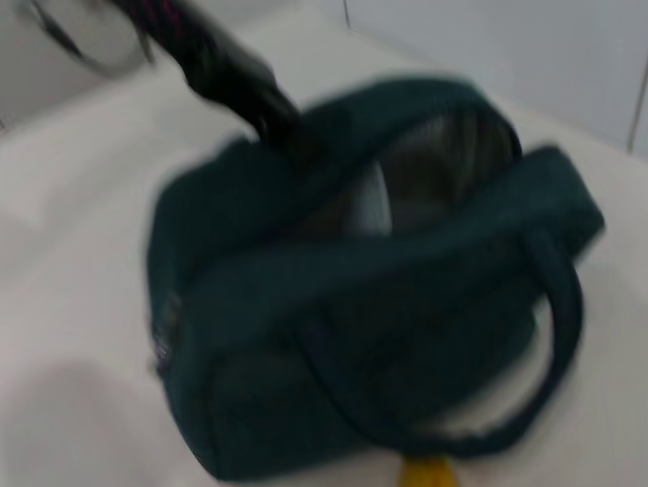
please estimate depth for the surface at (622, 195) Somewhere near 522mm.
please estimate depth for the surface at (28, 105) Somewhere near 1446mm.
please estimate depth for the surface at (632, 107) Somewhere near 510mm.
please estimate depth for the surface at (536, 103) Somewhere near 585mm.
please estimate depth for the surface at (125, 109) Somewhere near 784mm.
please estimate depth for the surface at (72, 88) Somewhere near 1479mm.
